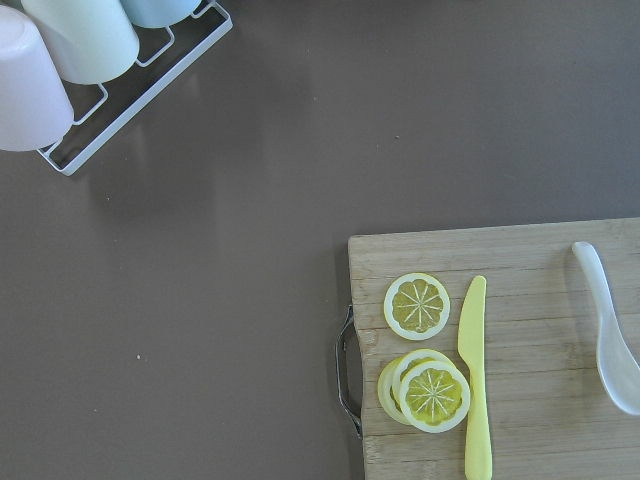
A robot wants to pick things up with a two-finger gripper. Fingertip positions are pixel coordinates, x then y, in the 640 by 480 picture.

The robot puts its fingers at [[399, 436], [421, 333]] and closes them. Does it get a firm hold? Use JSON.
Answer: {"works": true}

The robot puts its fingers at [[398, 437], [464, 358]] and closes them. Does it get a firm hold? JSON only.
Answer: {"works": true}

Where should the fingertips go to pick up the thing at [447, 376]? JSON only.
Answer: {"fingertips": [[424, 340], [424, 437]]}

